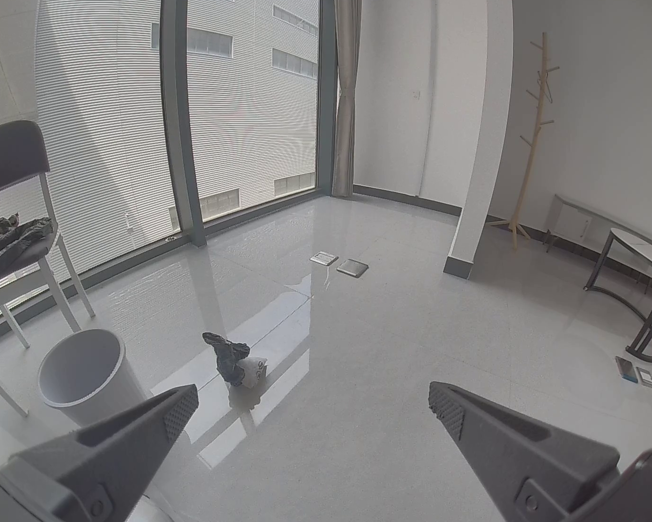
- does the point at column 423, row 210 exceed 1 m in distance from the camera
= Yes
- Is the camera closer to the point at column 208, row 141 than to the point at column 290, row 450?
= No
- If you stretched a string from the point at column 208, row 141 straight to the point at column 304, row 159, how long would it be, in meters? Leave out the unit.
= 1.02
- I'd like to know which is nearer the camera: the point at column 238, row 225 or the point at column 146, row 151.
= point at column 146, row 151
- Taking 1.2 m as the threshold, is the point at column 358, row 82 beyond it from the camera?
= Yes
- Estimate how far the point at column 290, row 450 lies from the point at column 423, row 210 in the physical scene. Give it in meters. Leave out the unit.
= 2.21
